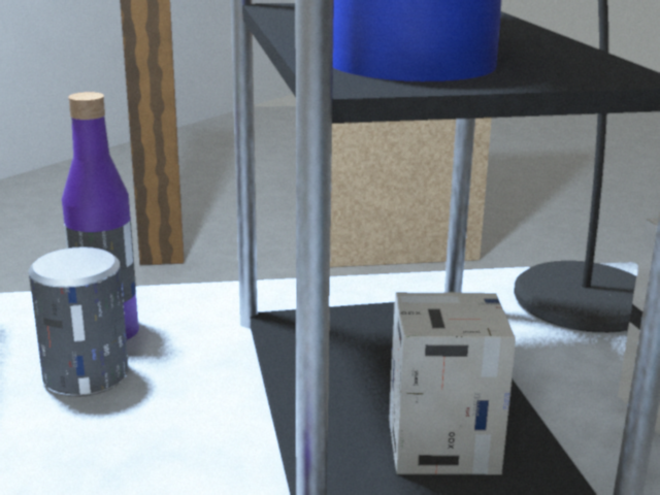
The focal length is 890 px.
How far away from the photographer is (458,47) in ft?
1.59

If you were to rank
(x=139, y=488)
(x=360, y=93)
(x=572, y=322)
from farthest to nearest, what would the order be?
(x=572, y=322) → (x=139, y=488) → (x=360, y=93)

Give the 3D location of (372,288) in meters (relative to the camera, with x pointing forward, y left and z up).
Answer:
(0.968, -0.046, -0.044)

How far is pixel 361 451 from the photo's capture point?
0.67 metres

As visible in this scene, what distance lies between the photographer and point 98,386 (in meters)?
0.76

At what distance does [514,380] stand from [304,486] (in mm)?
325

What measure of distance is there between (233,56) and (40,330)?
28.6cm

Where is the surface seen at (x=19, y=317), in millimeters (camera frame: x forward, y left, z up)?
(894, 311, -70)

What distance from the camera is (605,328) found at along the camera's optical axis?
0.87m

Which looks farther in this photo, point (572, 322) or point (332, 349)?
point (572, 322)

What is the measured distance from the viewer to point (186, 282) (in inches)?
115.60

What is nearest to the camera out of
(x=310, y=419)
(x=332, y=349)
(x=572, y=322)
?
(x=310, y=419)

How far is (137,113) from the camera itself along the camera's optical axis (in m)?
2.85

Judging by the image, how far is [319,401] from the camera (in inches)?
19.78

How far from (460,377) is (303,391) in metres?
0.16

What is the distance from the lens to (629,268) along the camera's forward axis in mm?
1026

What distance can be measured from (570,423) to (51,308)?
1.426ft

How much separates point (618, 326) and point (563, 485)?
27.7cm

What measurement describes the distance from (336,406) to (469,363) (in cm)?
15.6

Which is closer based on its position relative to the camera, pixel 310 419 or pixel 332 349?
pixel 310 419

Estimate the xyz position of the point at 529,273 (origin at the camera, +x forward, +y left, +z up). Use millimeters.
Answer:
(965, -215, -28)

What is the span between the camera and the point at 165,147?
2.90m

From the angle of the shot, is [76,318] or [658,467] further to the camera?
[76,318]
